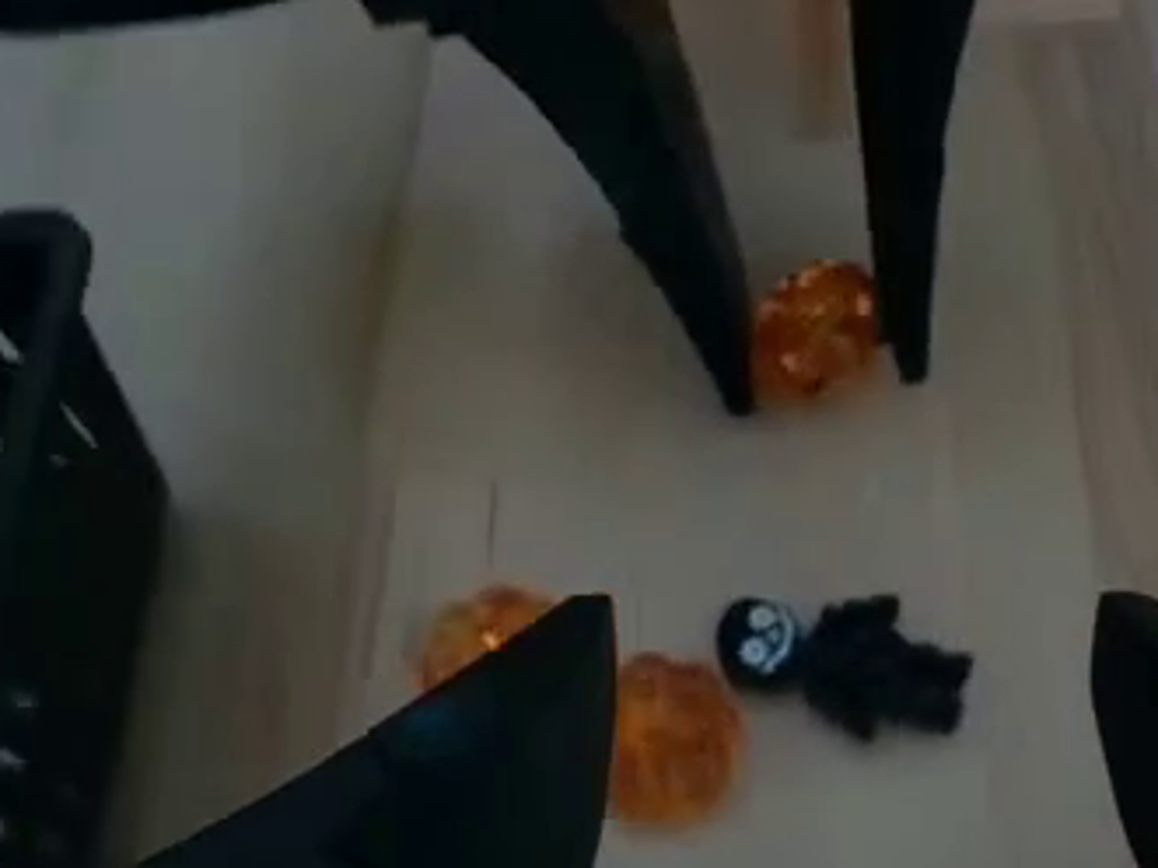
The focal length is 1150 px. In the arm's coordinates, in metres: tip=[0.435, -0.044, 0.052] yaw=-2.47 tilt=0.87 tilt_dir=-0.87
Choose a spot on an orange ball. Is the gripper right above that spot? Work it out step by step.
Orange ball: pixel (820, 306)
Where the gripper would land: (833, 774)
Gap right in the image ≈ 0.001 m
Gap up in the image ≈ 0.070 m
Image right, in the arm's axes = (cos(yaw), sin(yaw)) = (cos(-2.47), sin(-2.47)) = (-0.783, -0.622)
Image up, in the arm's axes = (-sin(yaw), cos(yaw)) = (0.622, -0.783)
Move = gap right * image right + gap up * image up = 0.001 * (-0.783, -0.622) + 0.070 * (0.622, -0.783) = (0.043, -0.055) m
Target = tip + move = (0.435, -0.044) + (0.043, -0.055) = (0.478, -0.099) m
Length of the move = sqrt(0.043^2 + (-0.055)^2) = 0.070 m
Lined up (within 0.02 m)? 0.070 >= 0.02, so no
